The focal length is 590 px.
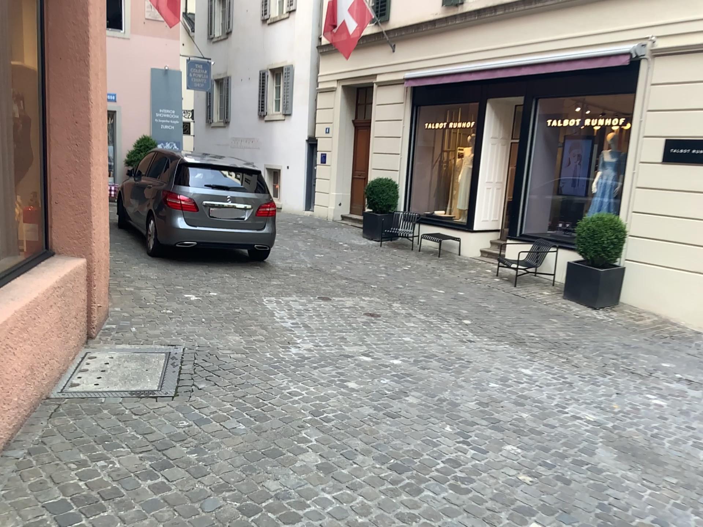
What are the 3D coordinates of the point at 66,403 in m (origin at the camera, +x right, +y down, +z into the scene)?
(-1.61, 0.80, 3.38)

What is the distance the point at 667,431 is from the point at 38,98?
5.08 m

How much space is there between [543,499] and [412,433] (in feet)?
2.71

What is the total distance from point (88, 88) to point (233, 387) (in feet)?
7.93

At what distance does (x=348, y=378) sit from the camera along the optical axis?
14.0ft

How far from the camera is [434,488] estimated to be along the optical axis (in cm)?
282

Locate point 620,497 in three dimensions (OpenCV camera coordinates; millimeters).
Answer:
(1407, 1194, 3010)

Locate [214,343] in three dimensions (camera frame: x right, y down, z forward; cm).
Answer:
(-106, 64, 472)

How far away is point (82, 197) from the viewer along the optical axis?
14.5 ft

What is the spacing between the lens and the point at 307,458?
9.73 feet

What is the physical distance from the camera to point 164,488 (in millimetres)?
2576

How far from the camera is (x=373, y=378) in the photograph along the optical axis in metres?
4.34

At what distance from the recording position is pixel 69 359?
396cm

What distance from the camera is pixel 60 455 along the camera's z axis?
9.07 feet

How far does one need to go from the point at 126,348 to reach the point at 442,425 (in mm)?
2406

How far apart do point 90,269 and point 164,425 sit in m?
1.90

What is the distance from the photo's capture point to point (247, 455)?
9.64ft
